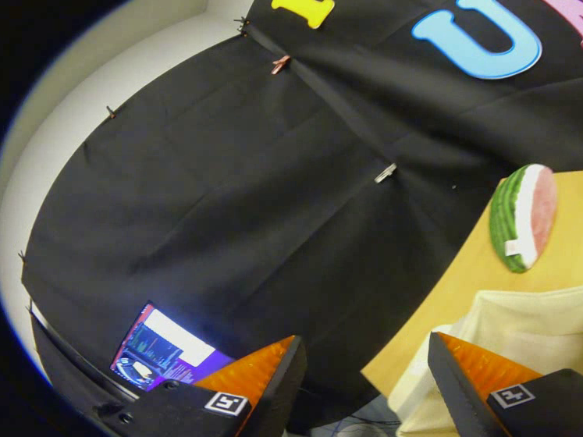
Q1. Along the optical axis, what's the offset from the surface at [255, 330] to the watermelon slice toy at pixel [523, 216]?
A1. -0.568m

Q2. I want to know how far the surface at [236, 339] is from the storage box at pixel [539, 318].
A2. 0.982m

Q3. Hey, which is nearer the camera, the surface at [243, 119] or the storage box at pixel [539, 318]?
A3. The storage box at pixel [539, 318]

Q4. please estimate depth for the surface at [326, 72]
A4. 0.880m

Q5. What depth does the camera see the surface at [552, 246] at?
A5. 0.316m

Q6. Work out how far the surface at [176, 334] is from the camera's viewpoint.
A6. 0.708m

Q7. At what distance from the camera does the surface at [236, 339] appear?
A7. 0.903m

